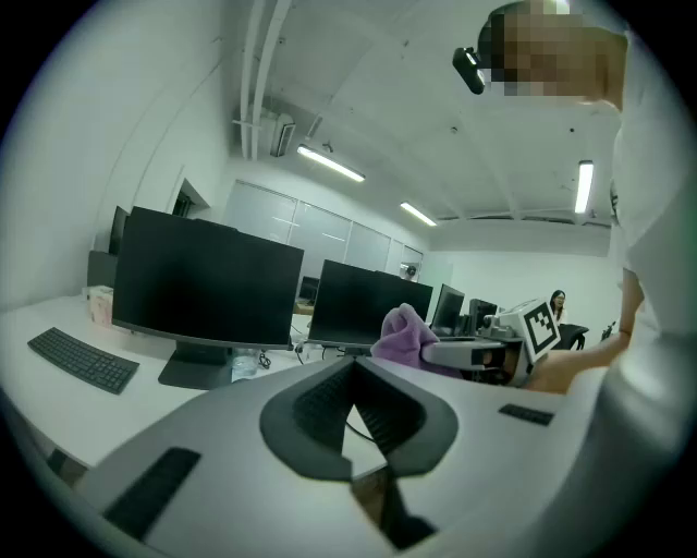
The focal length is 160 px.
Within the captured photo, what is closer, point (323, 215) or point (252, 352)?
point (252, 352)

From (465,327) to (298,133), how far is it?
3974 mm

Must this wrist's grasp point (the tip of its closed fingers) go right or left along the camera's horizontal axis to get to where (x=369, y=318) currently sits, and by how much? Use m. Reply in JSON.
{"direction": "right", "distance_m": 0.071}

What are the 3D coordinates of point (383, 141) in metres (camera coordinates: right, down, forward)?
(0.595, -2.440, 2.436)

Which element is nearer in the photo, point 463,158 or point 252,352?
point 252,352

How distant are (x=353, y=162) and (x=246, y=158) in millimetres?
2163

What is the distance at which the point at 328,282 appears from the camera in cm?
60.2

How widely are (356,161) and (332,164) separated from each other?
1203mm

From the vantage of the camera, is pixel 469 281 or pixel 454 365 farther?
pixel 469 281

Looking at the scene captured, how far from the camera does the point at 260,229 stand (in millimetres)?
2624

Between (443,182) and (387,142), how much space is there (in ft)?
5.149

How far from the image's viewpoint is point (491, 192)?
2.686m

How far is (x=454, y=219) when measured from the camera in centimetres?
415.1

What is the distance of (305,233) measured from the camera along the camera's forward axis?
9.931 ft

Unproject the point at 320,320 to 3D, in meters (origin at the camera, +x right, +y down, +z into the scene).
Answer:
(-0.113, 0.168, 0.602)

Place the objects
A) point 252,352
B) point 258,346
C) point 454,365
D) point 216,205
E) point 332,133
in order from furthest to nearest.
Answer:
point 332,133
point 216,205
point 252,352
point 258,346
point 454,365

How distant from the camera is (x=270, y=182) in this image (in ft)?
8.462

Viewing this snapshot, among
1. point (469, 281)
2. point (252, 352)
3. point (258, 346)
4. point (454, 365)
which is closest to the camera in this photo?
point (454, 365)

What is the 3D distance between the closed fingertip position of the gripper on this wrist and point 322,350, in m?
0.754

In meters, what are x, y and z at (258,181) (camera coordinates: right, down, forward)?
(-1.639, -1.697, 2.466)

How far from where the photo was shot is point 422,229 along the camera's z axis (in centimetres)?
471.6

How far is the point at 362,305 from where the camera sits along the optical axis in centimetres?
65.1

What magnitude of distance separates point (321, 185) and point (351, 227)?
3.498 ft

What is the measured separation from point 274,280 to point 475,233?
16.479 feet

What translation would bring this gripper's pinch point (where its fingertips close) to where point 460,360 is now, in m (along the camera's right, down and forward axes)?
(0.123, 0.047, 0.053)

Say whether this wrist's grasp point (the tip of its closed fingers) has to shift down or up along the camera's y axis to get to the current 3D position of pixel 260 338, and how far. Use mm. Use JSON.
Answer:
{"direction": "down", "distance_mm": 131}

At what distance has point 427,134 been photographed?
202.1 cm
